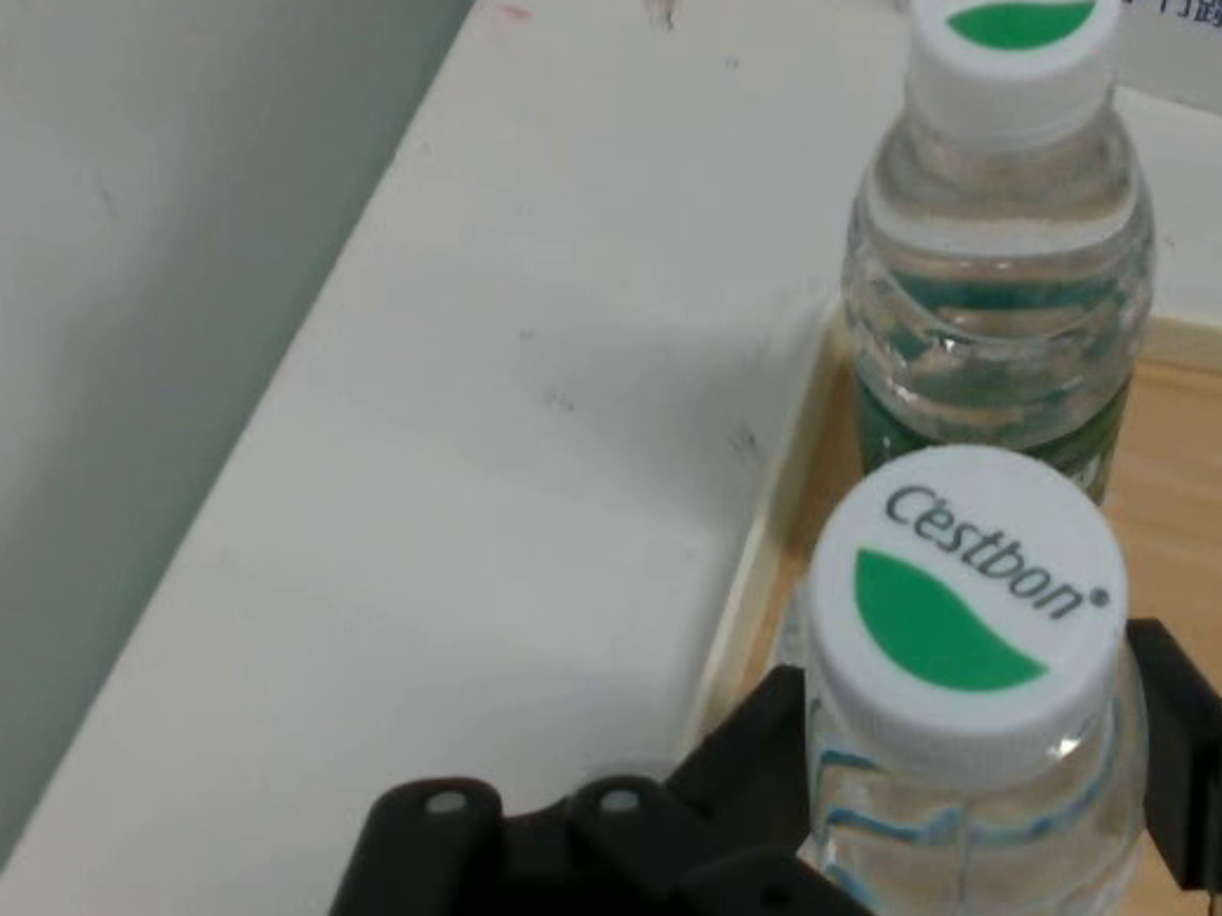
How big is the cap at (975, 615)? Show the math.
Real size ~ 3.5 cm
Opposite edges: (810, 572), (1120, 654)
Size in the image = sqrt((1120 - 810)**2 + (654 - 572)**2) = 321 px
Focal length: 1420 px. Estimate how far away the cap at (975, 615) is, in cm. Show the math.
Distance from the camera = focal length * real size / size in the image = 1420 * 3.5 / 321 = 15.5 cm
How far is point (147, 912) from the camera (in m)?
0.372
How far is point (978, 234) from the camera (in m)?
0.243
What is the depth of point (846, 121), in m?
0.443
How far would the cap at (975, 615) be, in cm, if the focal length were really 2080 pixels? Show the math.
Distance from the camera = focal length * real size / size in the image = 2080 * 3.5 / 321 = 22.7 cm
